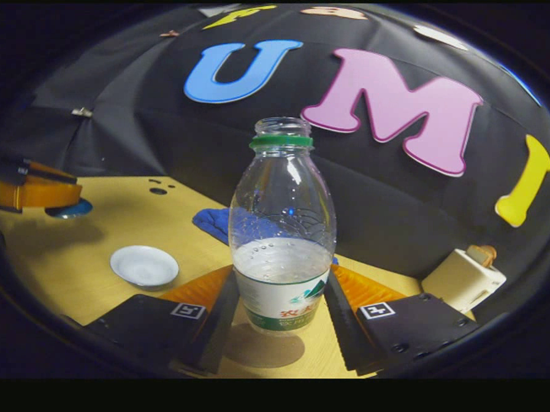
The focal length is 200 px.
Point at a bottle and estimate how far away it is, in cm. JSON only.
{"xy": [282, 211], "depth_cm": 9.7}
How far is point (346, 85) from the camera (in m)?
0.375
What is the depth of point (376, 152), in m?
0.410
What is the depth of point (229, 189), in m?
0.556
